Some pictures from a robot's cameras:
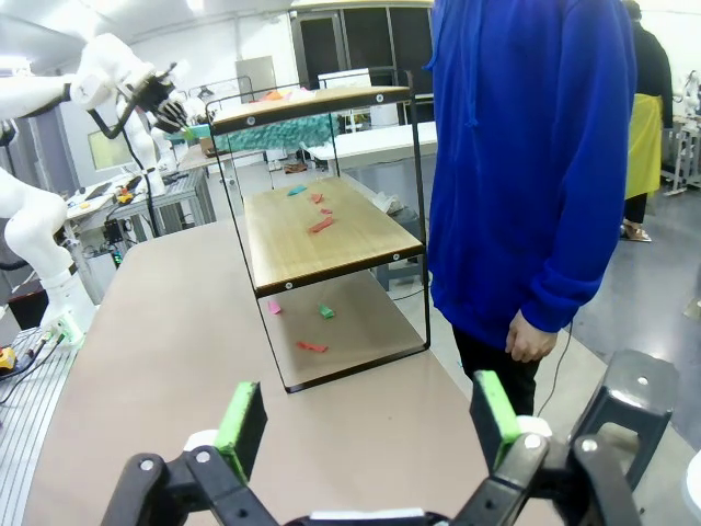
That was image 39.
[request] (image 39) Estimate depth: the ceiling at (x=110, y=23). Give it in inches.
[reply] 134.9 inches
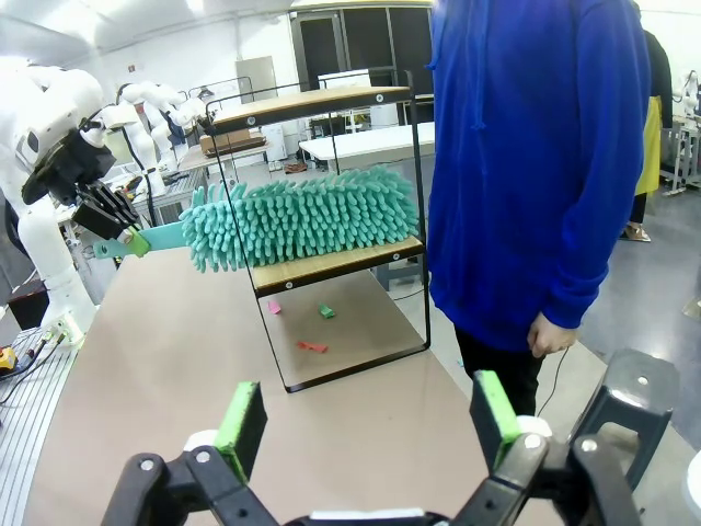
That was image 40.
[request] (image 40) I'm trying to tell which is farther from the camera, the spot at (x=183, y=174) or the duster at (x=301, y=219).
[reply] the spot at (x=183, y=174)
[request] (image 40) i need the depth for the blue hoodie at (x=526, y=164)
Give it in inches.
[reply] 20.0 inches
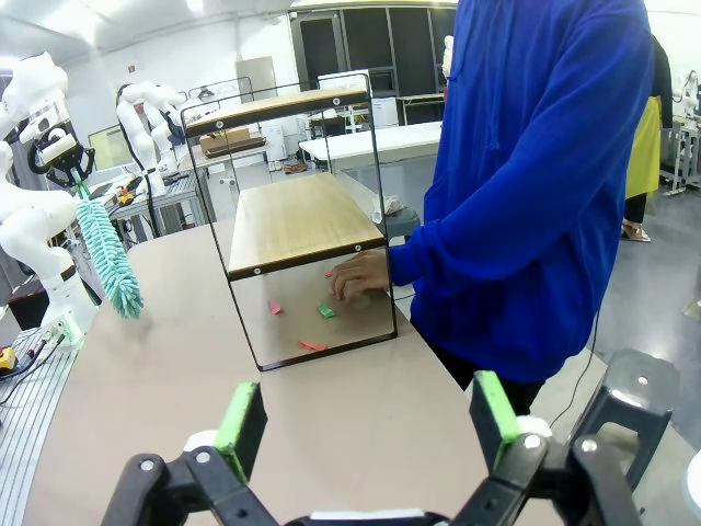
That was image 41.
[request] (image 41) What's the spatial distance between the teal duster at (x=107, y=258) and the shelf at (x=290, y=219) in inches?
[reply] 14.7 inches
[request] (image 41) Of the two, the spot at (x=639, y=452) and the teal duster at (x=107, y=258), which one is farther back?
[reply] the spot at (x=639, y=452)
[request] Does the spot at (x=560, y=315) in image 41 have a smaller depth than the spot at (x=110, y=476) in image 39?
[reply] nope
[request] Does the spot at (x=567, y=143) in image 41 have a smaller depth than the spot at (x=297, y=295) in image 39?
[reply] yep
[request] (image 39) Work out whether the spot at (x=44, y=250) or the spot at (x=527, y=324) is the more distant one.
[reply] the spot at (x=44, y=250)
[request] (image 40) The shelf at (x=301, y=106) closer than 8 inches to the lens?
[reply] nope
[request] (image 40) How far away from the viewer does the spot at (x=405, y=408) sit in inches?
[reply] 17.7 inches
